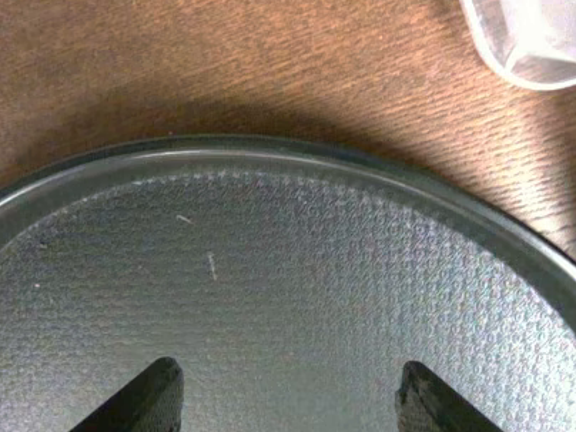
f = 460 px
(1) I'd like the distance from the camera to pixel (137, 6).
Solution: 159 millimetres
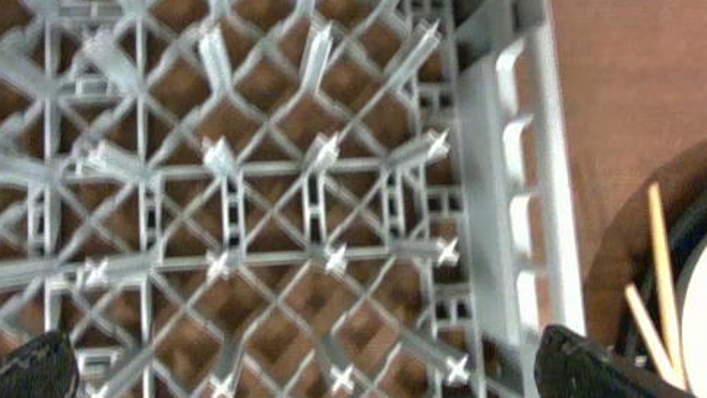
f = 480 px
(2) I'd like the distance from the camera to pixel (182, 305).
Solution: 271 millimetres
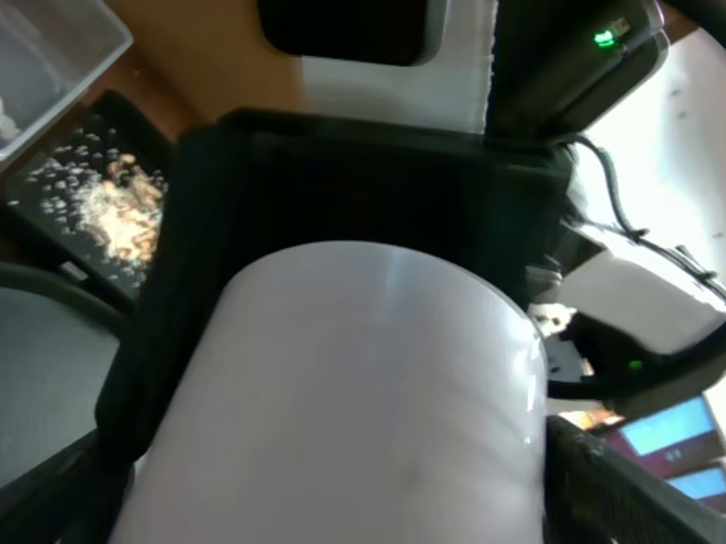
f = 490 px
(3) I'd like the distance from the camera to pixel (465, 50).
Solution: 111 millimetres
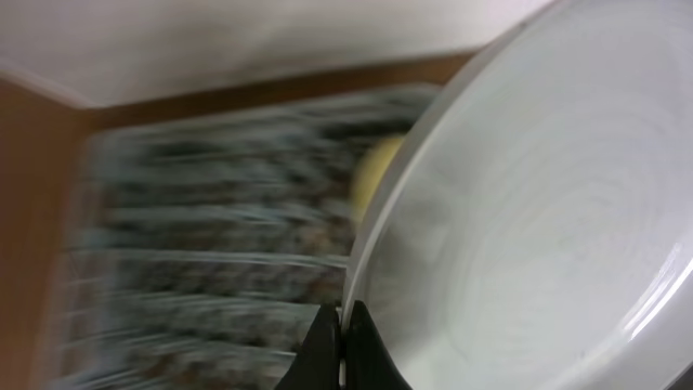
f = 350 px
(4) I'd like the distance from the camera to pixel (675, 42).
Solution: 116 millimetres
